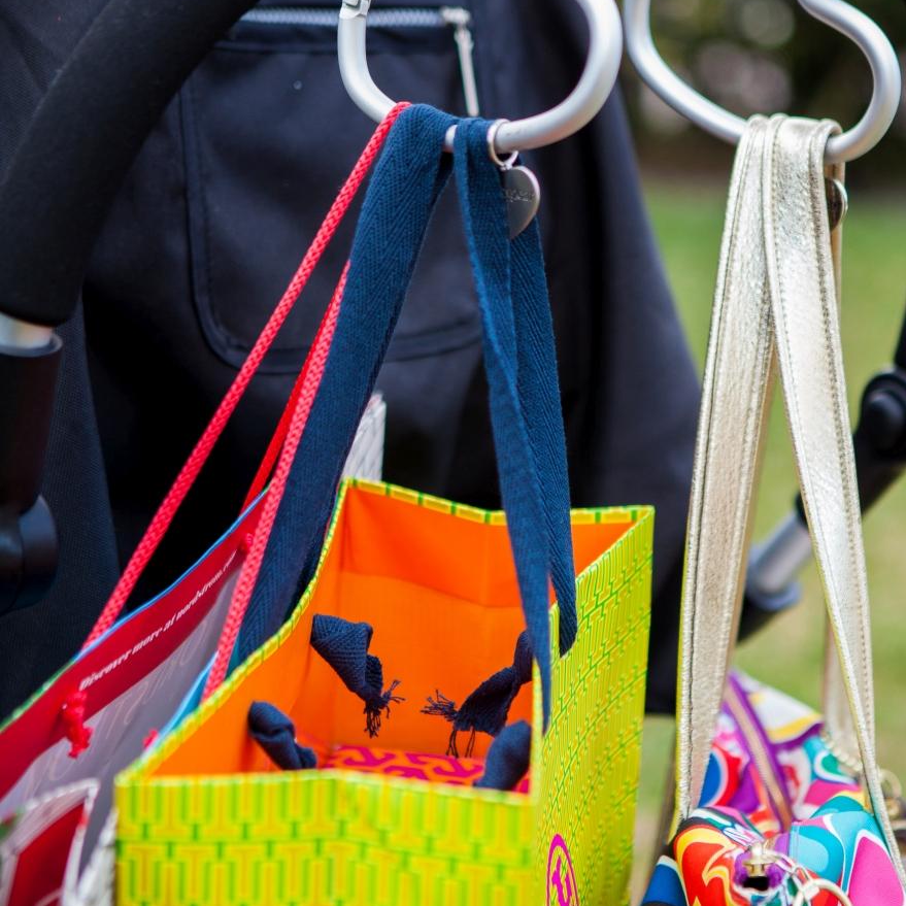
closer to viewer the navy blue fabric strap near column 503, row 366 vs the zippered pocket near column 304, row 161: the navy blue fabric strap
